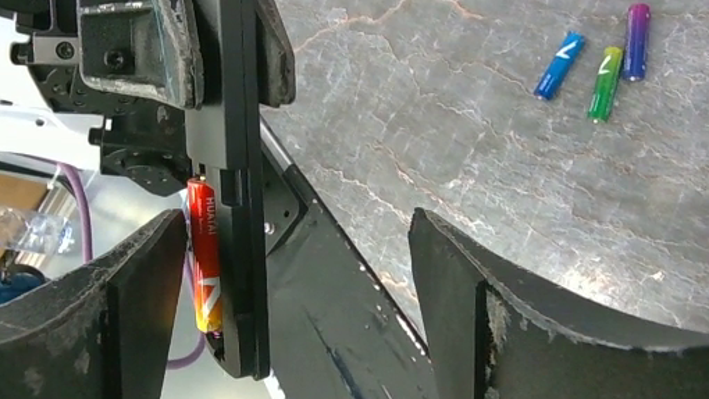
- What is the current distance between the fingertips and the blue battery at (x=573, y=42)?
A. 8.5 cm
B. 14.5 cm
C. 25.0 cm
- C
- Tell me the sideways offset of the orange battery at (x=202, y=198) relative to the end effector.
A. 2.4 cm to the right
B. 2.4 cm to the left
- B
